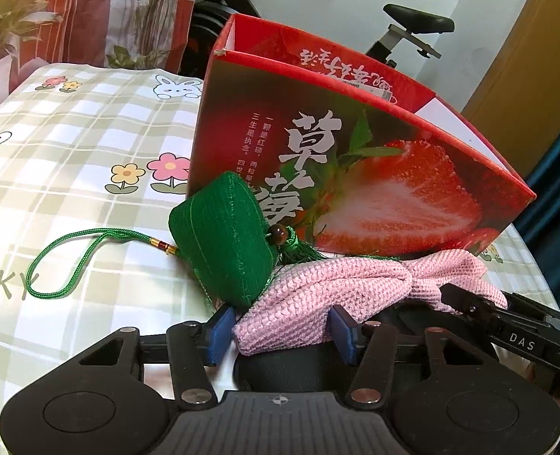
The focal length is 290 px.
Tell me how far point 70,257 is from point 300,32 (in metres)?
0.33

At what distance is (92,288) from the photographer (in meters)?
0.15

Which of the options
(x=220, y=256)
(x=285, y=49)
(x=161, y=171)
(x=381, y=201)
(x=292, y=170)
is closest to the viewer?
(x=220, y=256)

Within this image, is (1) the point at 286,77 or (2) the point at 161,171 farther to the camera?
(2) the point at 161,171

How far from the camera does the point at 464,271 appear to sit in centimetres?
23.0

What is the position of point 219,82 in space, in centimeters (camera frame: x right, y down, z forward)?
(-2.8, -6.9, 12.2)

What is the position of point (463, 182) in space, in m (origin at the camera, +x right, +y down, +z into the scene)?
(0.137, -0.036, 0.181)

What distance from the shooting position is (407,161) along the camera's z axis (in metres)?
0.17

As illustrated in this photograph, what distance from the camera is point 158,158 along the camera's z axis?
24.3cm

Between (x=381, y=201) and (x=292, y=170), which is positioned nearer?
(x=292, y=170)

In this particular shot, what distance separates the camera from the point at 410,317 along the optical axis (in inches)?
7.47

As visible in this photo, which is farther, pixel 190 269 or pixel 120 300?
pixel 190 269

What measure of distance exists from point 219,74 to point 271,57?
0.23 meters

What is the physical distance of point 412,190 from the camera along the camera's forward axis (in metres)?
0.18

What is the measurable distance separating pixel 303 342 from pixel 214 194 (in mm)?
93

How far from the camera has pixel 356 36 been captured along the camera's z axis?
1.00m

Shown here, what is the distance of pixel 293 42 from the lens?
0.29 meters

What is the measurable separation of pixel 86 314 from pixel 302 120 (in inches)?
6.45

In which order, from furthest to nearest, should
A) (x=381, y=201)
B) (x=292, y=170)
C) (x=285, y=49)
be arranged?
(x=285, y=49)
(x=381, y=201)
(x=292, y=170)

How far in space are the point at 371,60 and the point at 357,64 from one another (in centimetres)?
2.0

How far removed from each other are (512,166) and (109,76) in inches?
39.59

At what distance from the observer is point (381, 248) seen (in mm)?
233

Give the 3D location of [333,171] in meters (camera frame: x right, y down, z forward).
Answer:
(0.032, -0.033, 0.168)
